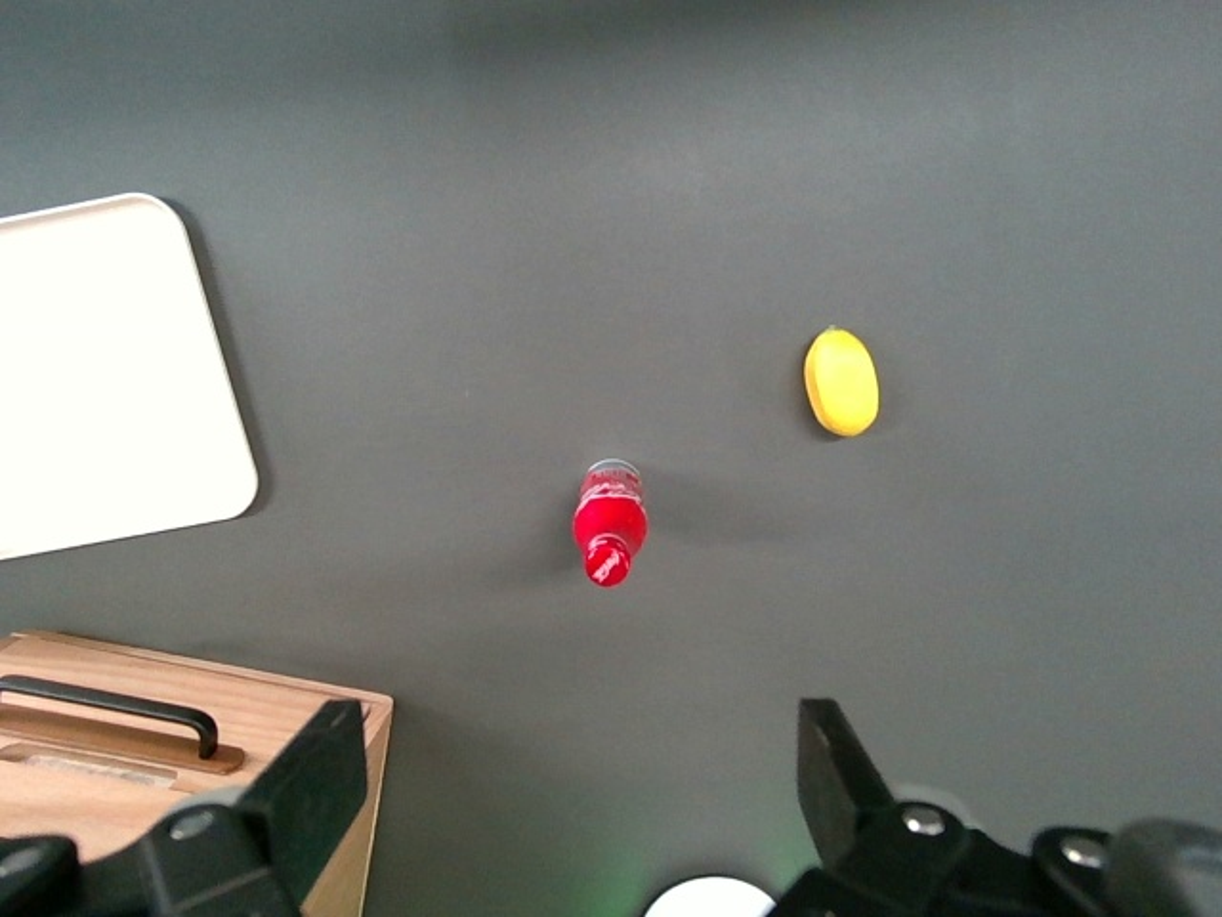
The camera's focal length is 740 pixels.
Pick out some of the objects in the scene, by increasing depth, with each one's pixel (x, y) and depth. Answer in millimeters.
red bottle: [610, 520]; 458 mm
wooden box: [100, 780]; 490 mm
yellow lemon: [841, 381]; 560 mm
white tray: [123, 419]; 596 mm

